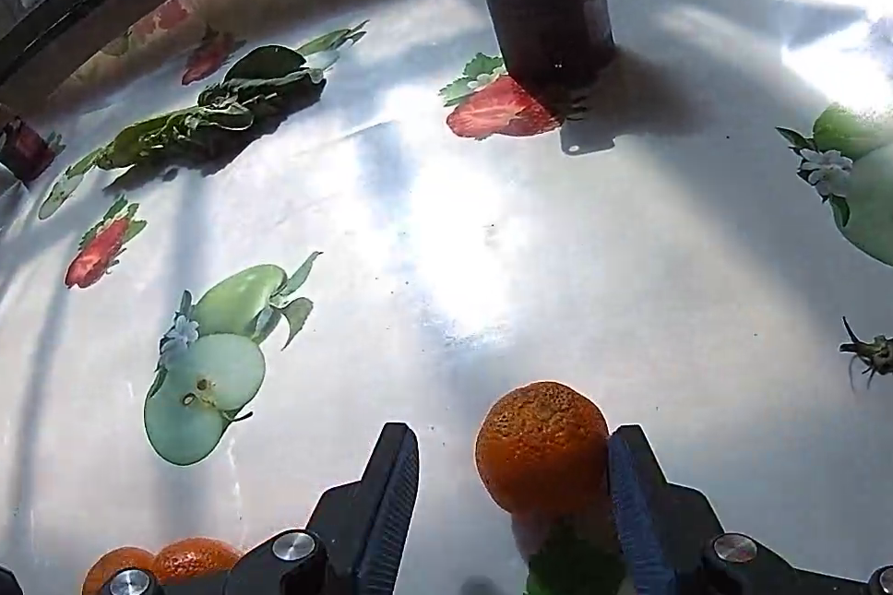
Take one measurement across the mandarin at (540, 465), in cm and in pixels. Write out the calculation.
True size ≈ 3.0 cm
Edge pixels: (539, 513), (543, 382)
Size in the image = √((543 - 539)² + (513 - 382)²) = 131 px
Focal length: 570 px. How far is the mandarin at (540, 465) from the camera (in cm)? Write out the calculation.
Depth = focal length · true size / size in the image = 570 · 3.0 / 131 = 13.1 cm
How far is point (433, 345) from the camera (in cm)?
17.7
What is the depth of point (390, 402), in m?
0.167
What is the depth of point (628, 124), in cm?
22.4
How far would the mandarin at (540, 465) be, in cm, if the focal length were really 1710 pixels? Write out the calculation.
Depth = focal length · true size / size in the image = 1710 · 3.0 / 131 = 39.2 cm
